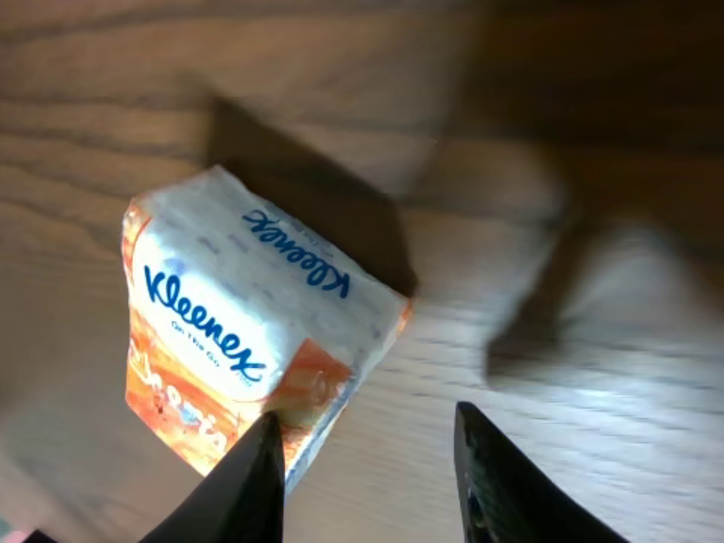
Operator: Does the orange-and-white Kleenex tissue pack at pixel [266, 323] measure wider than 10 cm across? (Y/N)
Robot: N
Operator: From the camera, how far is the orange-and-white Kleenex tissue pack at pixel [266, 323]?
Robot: Maybe 0.086 m.
